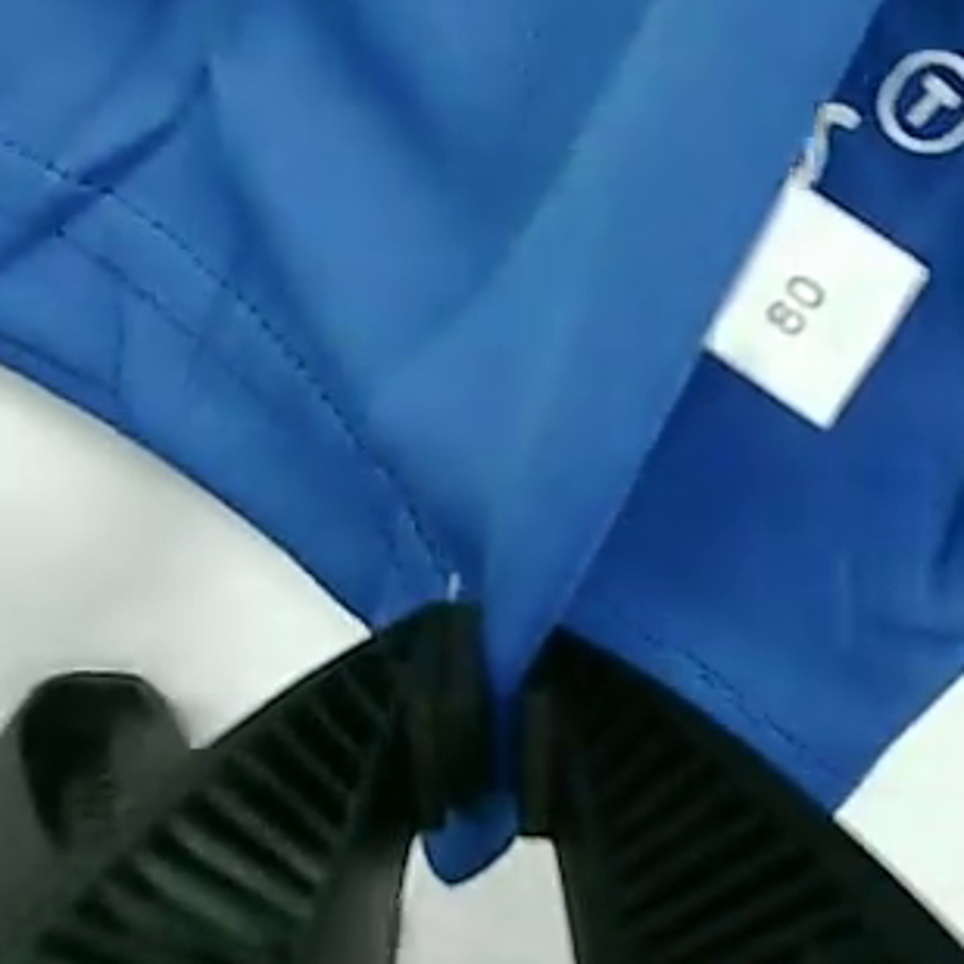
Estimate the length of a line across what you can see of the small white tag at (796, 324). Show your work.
Real size ~ 2.5 cm
Opposite edges: (758, 382), (863, 224)
Size in pixels = sqrt((863 - 758)**2 + (382 - 224)**2) = 190 px
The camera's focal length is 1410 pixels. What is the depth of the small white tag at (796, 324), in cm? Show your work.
Distance = focal length * real size / size in pixels = 1410 * 2.5 / 190 = 18.6 cm
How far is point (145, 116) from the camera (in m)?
0.18
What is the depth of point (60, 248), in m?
0.18
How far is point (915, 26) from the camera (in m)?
0.17
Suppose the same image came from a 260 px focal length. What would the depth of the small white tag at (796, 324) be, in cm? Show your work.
Distance = focal length * real size / size in pixels = 260 * 2.5 / 190 = 3.4 cm
